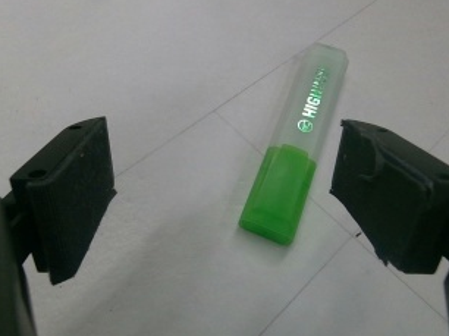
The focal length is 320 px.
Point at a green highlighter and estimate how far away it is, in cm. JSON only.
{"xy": [279, 192], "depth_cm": 13.8}
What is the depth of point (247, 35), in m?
0.205
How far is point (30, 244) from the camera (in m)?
0.077
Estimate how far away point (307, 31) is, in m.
0.208
